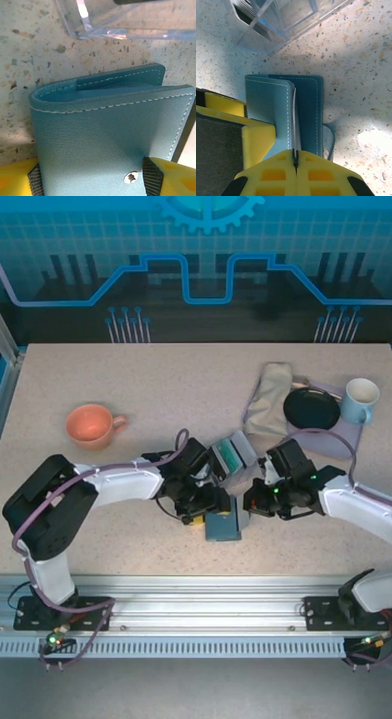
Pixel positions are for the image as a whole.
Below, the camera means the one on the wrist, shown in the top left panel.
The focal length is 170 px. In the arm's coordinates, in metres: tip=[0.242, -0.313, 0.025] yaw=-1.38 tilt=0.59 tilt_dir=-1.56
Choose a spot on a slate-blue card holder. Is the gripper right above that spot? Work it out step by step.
Slate-blue card holder: pixel (107, 134)
Where the gripper would land: (95, 165)
Offset right in the image ≈ 0.001 m
Offset up in the image ≈ 0.030 m
Image right, in the arm's axes = (cos(yaw), sin(yaw)) = (cos(-1.38), sin(-1.38)) = (0.190, -0.982)
Image up, in the arm's axes = (-sin(yaw), cos(yaw)) = (0.982, 0.190)
Move = offset right × image right + offset up × image up = 0.001 × (0.190, -0.982) + 0.030 × (0.982, 0.190) = (0.030, 0.005) m
Goal = tip + move = (0.242, -0.313) + (0.030, 0.005) = (0.272, -0.308) m
Length of the move = √(0.030² + 0.005²) = 0.030 m
Lined up (within 0.02 m)? 0.030 ≥ 0.02, so no
